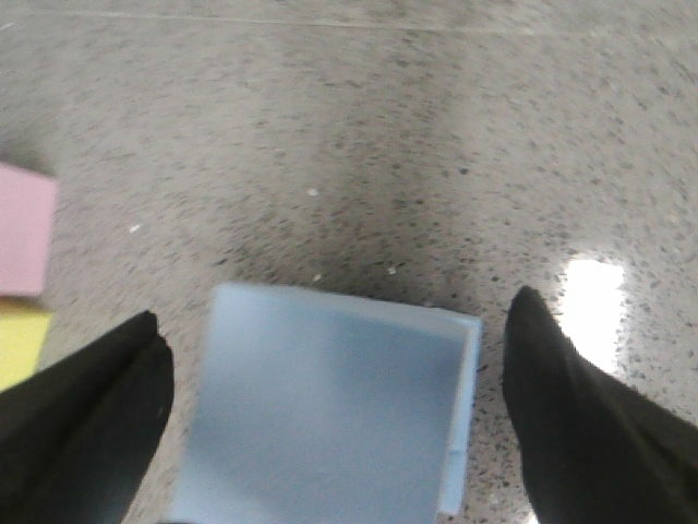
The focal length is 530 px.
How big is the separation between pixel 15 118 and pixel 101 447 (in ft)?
0.90

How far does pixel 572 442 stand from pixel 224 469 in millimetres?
74

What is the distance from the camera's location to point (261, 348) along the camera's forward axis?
115mm

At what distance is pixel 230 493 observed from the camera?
11.8cm

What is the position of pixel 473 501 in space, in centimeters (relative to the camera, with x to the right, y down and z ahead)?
(4.9, 10.5, 21.4)

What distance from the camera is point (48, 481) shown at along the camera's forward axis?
0.07 metres

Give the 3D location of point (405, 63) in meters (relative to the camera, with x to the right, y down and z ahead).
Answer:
(0.025, -0.078, 0.242)

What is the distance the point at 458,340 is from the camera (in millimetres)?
107

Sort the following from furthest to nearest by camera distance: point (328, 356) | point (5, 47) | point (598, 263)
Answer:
point (5, 47) → point (598, 263) → point (328, 356)

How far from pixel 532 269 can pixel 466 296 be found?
0.03 metres

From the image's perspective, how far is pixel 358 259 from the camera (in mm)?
237

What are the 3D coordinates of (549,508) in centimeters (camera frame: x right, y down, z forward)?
(3.3, 4.4, 8.8)

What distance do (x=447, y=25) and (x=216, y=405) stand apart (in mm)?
193

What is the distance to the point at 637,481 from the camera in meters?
0.07

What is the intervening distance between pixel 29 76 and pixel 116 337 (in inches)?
10.47

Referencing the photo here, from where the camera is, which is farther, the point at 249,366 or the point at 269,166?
the point at 269,166

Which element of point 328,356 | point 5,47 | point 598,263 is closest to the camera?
point 328,356

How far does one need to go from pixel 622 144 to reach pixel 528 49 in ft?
0.18

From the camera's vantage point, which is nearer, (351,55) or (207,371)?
(207,371)

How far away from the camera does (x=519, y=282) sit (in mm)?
220

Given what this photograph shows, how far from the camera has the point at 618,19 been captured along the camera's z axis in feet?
0.73

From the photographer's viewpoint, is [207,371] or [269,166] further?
[269,166]

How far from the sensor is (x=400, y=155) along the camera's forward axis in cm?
23.8
